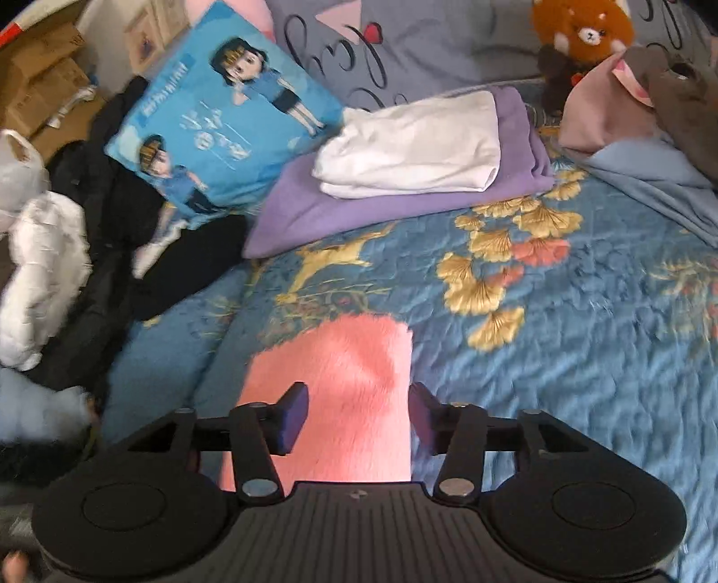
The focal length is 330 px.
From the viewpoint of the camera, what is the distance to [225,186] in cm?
56.5

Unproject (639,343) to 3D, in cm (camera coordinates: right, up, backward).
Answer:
(19.7, -2.2, -17.2)

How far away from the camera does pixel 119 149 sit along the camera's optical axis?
1.734ft

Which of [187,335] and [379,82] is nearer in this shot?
[187,335]

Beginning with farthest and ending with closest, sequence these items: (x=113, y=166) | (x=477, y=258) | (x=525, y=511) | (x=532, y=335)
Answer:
(x=113, y=166) > (x=477, y=258) > (x=532, y=335) > (x=525, y=511)

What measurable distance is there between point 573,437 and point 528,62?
0.619 meters

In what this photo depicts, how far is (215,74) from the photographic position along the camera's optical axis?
0.464 meters

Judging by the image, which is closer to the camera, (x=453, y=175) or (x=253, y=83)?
(x=453, y=175)

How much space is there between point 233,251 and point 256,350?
238 millimetres

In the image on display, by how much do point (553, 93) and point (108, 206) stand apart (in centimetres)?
89.2

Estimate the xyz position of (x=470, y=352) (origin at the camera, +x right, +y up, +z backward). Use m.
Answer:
(0.081, -0.029, -0.232)

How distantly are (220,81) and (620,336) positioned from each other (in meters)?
0.695

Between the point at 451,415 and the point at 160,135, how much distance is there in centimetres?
70.4

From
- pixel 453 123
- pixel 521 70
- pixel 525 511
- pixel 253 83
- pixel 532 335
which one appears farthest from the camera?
pixel 253 83

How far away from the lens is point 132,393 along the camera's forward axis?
427 mm

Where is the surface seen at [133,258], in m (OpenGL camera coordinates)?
(-0.514, 0.121, -0.622)

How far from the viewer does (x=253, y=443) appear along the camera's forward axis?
0.071m

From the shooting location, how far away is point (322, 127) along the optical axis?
559 mm

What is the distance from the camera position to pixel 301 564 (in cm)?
3.8

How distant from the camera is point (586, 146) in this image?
26.7 centimetres

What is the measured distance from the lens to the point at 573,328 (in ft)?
0.671

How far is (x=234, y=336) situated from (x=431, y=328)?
25.2 cm
